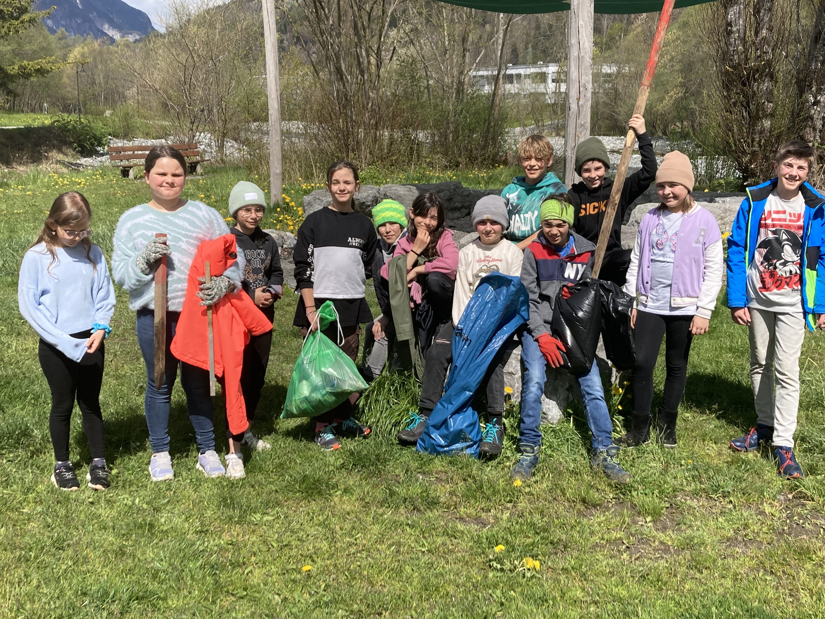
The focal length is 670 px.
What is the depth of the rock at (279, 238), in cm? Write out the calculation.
Endpoints: (263, 231), (294, 235)
Real size ≈ 40.3 cm
Apparent size = √((294 - 263)² + (235 - 231)²) = 31 px
Depth = focal length × real size / apparent size = 670 × 40.3 / 31 = 871.0 cm
